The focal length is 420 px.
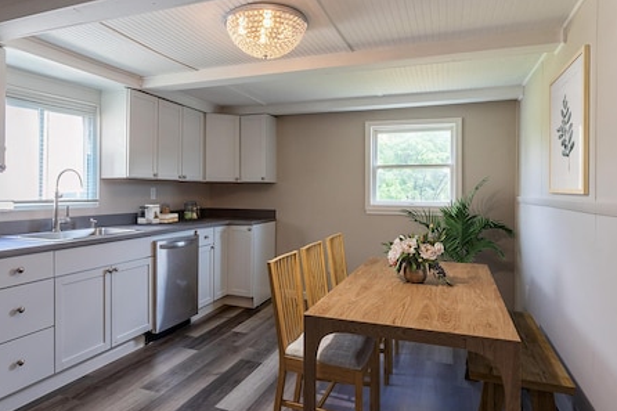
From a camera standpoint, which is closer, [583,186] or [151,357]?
[583,186]

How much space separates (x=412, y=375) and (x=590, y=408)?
116 centimetres

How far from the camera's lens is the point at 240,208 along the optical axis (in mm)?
5190

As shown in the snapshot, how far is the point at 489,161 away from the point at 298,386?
3.13 m

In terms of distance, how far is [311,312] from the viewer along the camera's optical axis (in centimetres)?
190

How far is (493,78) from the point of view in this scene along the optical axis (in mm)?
3700

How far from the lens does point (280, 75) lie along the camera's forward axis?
3205 millimetres

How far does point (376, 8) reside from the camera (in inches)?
90.6

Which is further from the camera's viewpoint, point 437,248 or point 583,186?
point 437,248

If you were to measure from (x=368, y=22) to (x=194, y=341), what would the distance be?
2.69 metres

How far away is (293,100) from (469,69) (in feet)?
5.69

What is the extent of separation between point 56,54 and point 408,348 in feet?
11.3

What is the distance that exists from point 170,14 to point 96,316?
1.97 m

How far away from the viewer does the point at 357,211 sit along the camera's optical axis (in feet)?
15.8

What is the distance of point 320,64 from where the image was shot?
3048 mm

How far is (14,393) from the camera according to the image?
218 cm

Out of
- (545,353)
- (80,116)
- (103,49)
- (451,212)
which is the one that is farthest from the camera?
(451,212)

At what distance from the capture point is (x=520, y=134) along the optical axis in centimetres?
415

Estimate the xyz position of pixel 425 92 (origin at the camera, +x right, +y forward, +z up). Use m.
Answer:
(1.09, 4.19, 1.08)

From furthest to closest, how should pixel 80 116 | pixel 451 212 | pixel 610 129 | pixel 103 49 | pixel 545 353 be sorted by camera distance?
1. pixel 451 212
2. pixel 80 116
3. pixel 103 49
4. pixel 545 353
5. pixel 610 129

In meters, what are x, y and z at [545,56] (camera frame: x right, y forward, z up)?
(1.57, 3.03, 1.00)

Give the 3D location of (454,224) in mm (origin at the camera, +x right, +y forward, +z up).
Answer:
(1323, 4080, -178)

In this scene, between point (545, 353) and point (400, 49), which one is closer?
point (545, 353)
